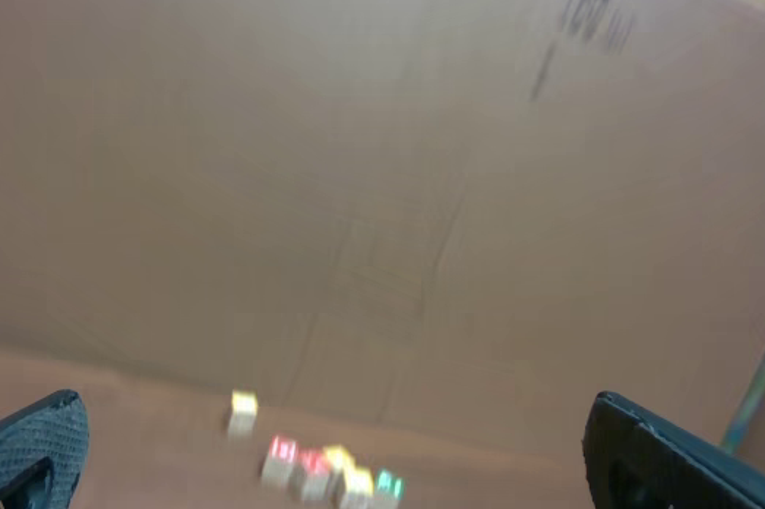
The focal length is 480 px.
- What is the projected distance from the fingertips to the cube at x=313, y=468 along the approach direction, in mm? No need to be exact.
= 267
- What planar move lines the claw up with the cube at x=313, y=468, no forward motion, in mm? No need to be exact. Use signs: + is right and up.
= [-17, -344]
